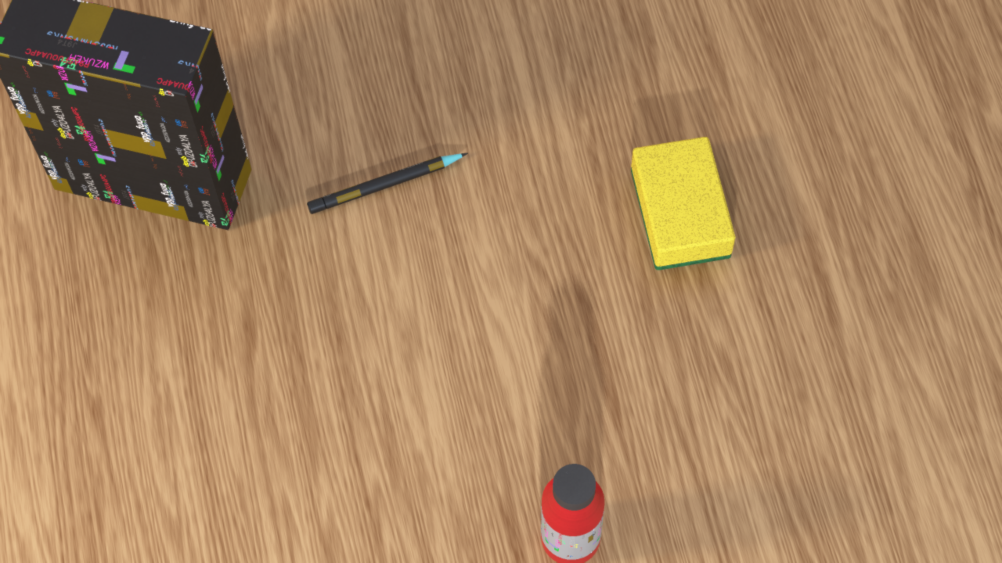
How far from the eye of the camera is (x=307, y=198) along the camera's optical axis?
1.471 metres

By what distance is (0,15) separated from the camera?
1557 mm

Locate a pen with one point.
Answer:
[381, 183]

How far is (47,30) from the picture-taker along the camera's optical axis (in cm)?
130.0

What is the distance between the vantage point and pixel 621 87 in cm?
151.5

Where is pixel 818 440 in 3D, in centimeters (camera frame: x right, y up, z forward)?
(24.5, -12.3, 136.9)

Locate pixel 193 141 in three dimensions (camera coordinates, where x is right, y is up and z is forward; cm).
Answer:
(-23.1, 10.6, 133.3)

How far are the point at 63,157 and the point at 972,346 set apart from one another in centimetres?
73.8

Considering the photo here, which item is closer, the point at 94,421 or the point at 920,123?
the point at 94,421

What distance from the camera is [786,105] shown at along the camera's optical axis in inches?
59.24

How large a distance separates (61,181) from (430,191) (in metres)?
0.303

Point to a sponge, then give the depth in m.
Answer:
[682,203], 1.424 m

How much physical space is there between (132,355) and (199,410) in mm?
74

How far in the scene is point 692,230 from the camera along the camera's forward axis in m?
1.413

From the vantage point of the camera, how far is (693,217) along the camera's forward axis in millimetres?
1418

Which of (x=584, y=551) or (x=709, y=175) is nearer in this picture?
(x=584, y=551)

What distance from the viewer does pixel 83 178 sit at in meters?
1.443

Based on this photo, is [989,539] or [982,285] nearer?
[989,539]

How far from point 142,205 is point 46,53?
20.0 centimetres
